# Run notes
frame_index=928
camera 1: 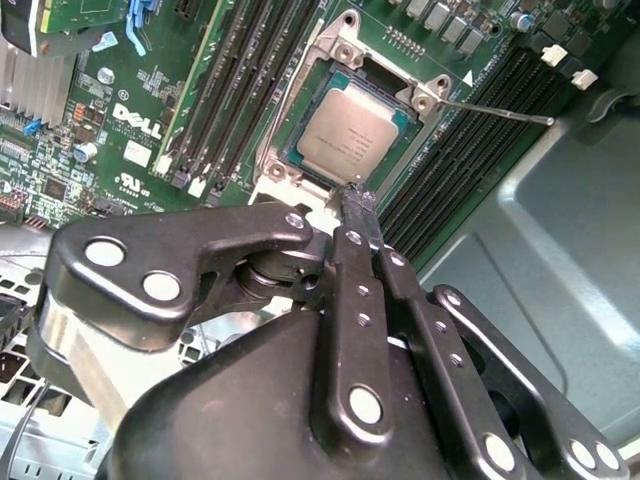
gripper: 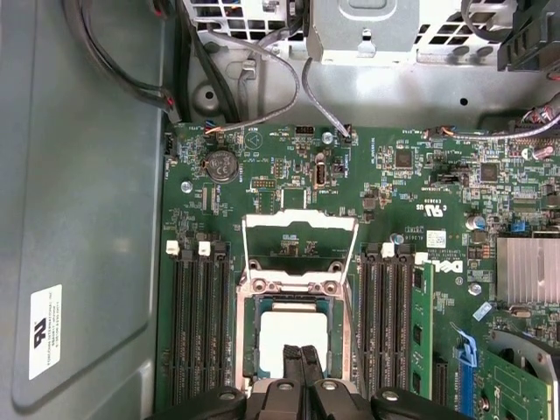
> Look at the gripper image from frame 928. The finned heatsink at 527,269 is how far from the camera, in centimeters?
21.8 centimeters
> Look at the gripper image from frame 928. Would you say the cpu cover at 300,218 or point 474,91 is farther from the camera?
point 474,91
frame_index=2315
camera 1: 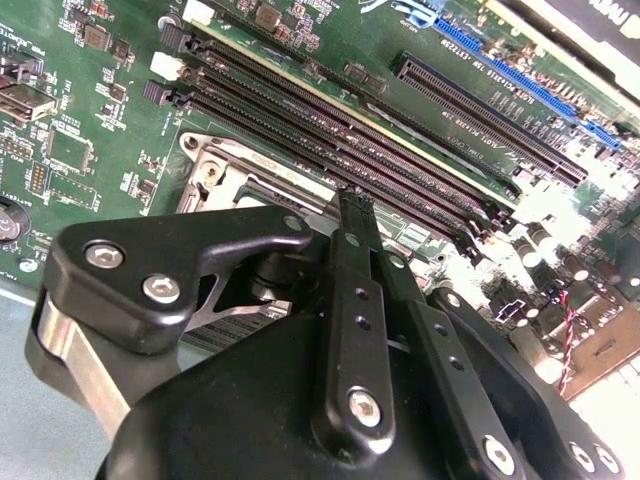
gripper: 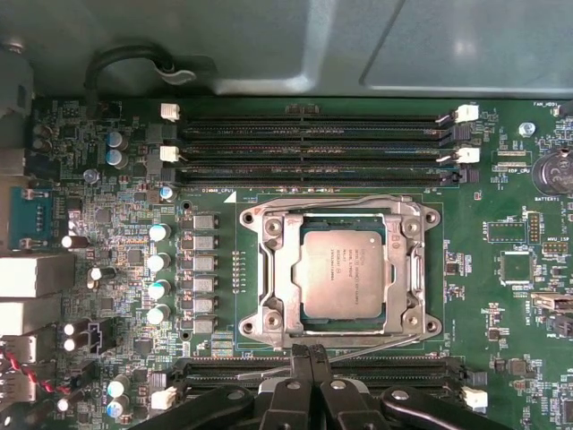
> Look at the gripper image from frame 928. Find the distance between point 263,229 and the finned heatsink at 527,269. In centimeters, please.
17.1 centimeters
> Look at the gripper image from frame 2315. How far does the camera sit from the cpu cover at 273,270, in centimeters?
17.7 centimeters
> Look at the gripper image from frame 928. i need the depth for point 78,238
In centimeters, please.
14.4 centimeters
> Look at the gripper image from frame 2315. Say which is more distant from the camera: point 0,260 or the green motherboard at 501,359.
the green motherboard at 501,359
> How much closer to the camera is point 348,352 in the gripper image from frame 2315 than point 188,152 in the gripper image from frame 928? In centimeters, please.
5.7 centimeters
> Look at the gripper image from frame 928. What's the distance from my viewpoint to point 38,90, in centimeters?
11.9 centimeters
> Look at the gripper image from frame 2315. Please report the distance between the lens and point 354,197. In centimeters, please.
18.2 centimeters
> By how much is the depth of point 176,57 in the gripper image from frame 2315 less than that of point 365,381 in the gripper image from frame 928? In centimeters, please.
7.1 centimeters
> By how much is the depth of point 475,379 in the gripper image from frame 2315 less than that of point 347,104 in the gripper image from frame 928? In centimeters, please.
9.0 centimeters
